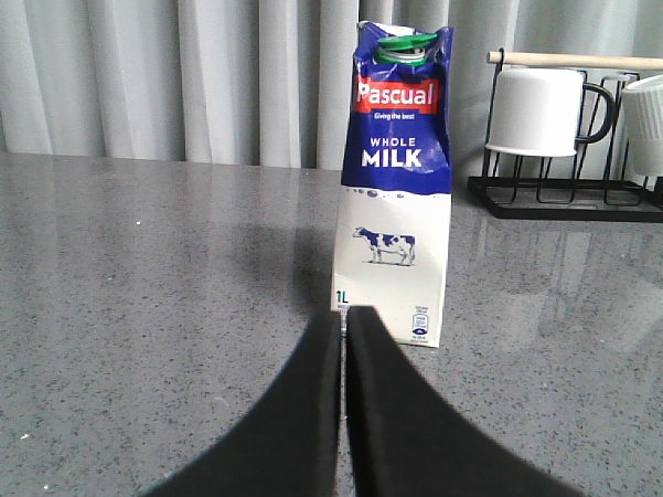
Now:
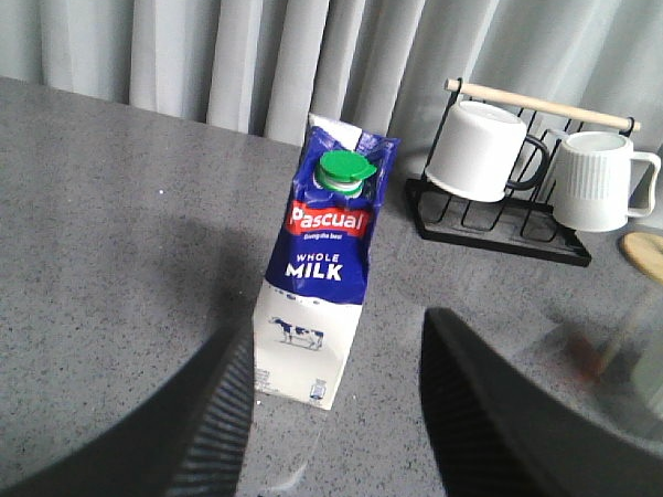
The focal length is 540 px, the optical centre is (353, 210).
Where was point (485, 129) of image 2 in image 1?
[540, 79]
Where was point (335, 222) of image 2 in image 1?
[405, 99]
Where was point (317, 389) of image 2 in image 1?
[419, 320]
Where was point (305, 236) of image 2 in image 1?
[375, 115]
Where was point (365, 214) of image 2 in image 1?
[435, 84]
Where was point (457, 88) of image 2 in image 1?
[500, 59]
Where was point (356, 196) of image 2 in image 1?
[422, 63]
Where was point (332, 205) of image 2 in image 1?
[398, 79]
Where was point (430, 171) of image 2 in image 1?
[492, 143]
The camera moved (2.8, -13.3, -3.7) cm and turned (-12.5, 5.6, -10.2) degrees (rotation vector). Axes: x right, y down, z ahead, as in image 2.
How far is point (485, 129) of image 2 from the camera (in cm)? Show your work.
Same point in image 1: (540, 79)
Lens distortion: small
Without the rotation = (540, 79) rotated by (12.5, -5.6, 10.2) degrees = (526, -14)
Parallax in y = -14 - 129 = -143 px
Pixels from centre = -14 - 210 = -224 px
Depth = (focal length * move down - pixels from centre * move ahead) / parallax = (540 * (-13.3) - (-224) * (-3.7)) / (-143) = (-7182 - 828.8) / (-143) = -8010.8 / (-143) = 56.0 cm
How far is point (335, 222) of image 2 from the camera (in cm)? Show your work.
Same point in image 1: (405, 99)
Lens distortion: small
Without the rotation = (405, 99) rotated by (12.5, -5.6, 10.2) degrees = (385, -23)
Parallax in y = -23 - 222 = -245 px
Pixels from centre = -23 - 210 = -233 px
Depth = (focal length * move down - pixels from centre * move ahead) / parallax = (540 * (-13.3) - (-233) * (-3.7)) / (-245) = (-7182 - 862.1) / (-245) = -8044.1 / (-245) = 32.8 cm
